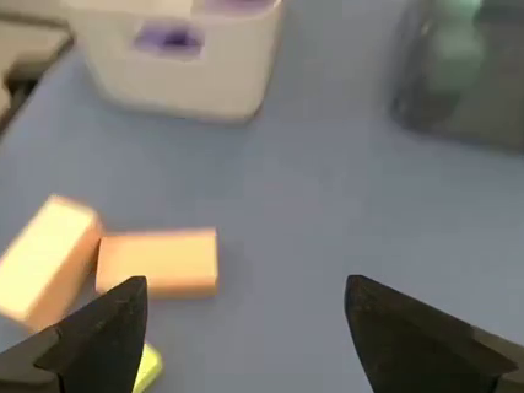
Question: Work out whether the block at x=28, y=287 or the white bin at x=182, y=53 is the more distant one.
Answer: white bin

